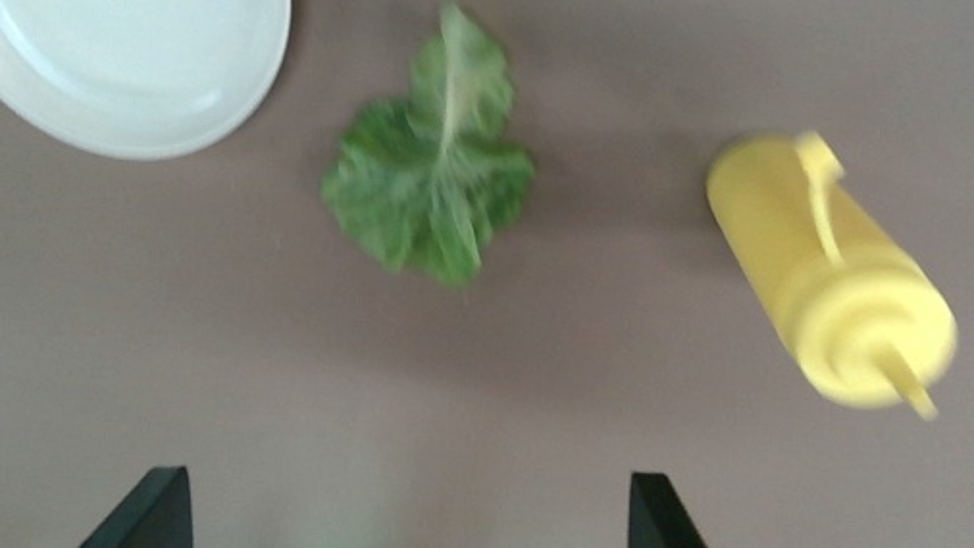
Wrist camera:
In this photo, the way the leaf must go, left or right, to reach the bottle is right.
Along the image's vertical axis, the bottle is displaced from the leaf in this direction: down.
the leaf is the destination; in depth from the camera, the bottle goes farther
